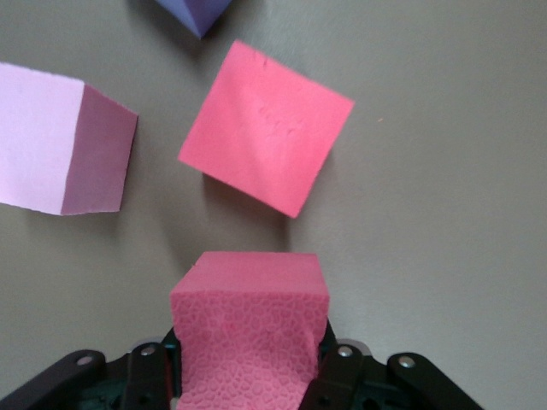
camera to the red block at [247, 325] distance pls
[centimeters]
approximately 12.1 cm
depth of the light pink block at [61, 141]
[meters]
approximately 0.147 m
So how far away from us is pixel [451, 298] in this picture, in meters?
approximately 0.220 m
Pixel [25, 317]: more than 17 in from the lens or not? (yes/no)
no
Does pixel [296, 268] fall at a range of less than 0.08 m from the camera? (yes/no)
no
